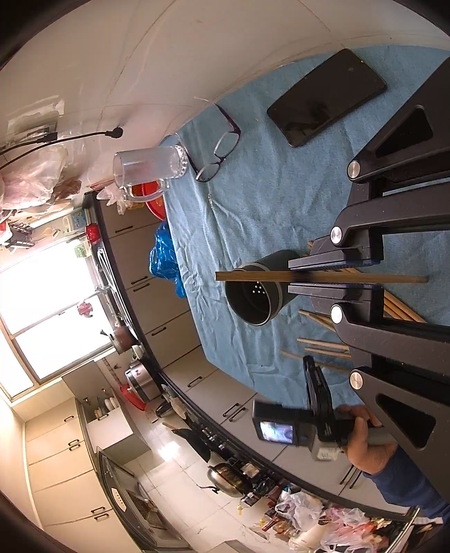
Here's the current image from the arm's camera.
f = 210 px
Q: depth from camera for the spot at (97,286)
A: Roughly 63.9 inches.
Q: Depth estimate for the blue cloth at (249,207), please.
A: Looks like 13.4 inches.
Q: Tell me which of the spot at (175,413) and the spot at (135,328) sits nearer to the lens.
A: The spot at (135,328).
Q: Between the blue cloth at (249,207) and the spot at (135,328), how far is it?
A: Approximately 54.1 inches.
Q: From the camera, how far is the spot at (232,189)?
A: Close to 13.8 inches.
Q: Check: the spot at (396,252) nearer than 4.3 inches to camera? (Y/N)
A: N.
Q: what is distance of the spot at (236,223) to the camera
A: That's 14.8 inches.
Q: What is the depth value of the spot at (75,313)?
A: Looks like 60.0 inches.
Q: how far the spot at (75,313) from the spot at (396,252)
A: It comes to 86.2 inches.
